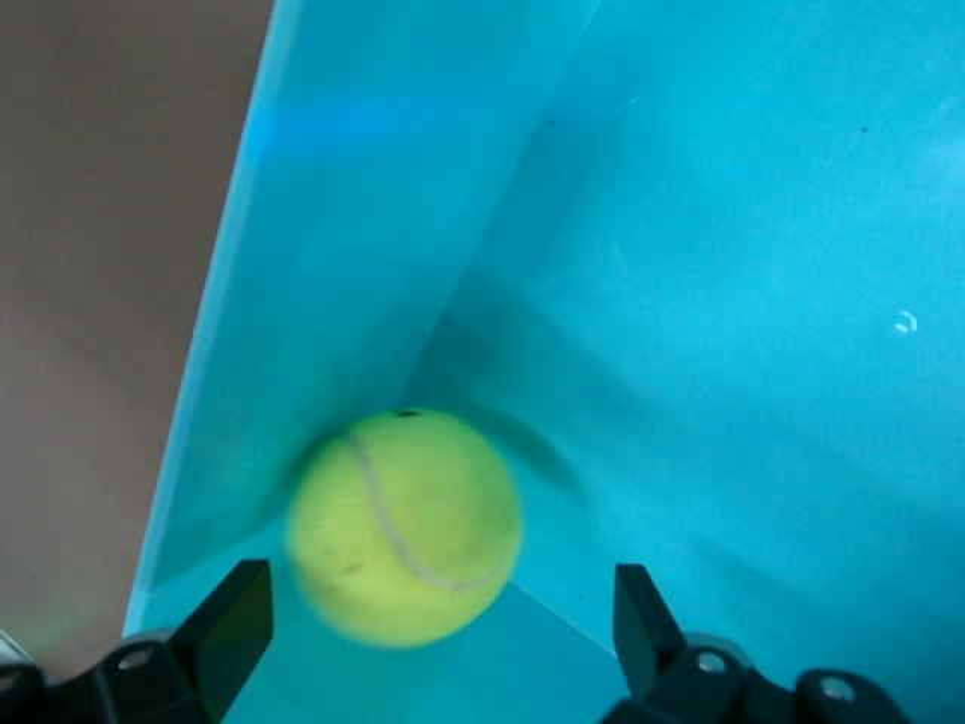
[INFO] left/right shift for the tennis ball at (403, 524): left by 1.0 cm
